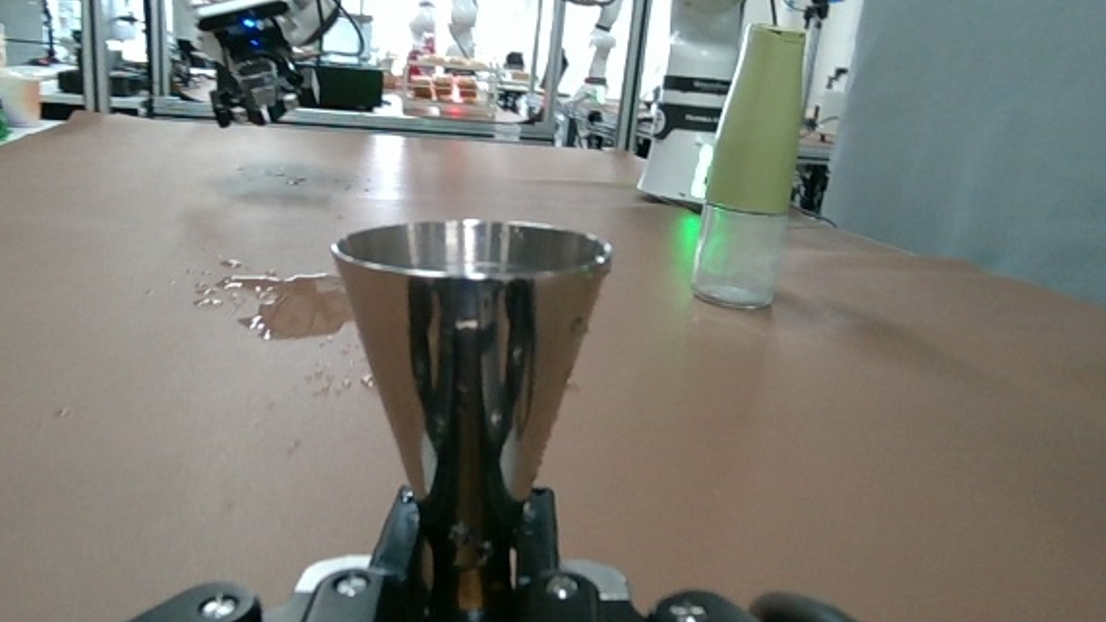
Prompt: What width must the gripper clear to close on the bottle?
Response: I'd estimate 6.6cm.

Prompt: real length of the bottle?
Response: Looks like 23.0cm.

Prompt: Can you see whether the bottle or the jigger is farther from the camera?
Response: It would be the bottle.

